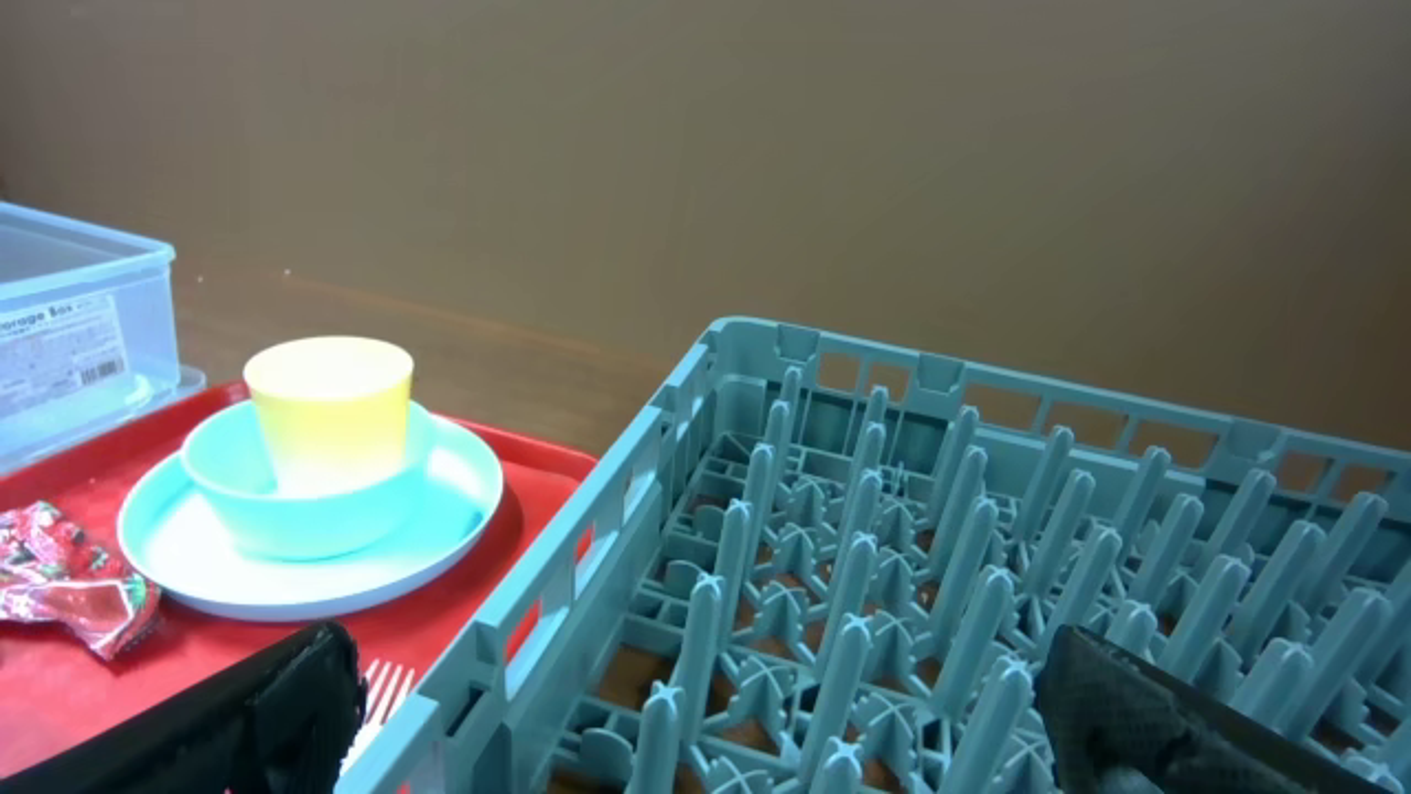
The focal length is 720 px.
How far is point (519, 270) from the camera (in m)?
0.661
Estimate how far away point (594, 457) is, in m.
0.492
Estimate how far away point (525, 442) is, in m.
0.473
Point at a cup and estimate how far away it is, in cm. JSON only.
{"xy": [331, 382], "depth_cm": 36.5}
